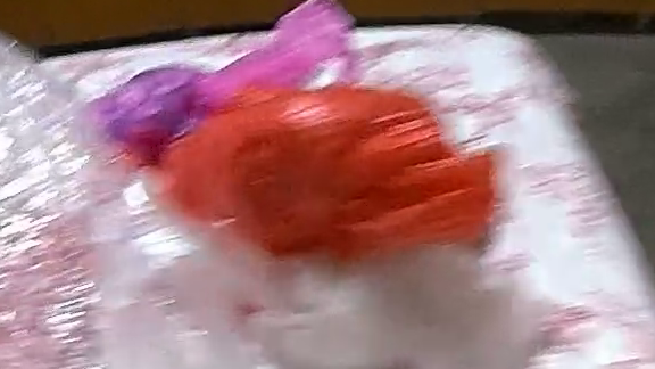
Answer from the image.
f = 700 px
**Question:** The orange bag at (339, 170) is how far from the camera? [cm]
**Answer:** Close to 18.5 cm.

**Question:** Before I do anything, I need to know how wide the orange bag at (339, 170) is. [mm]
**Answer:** Close to 47 mm.

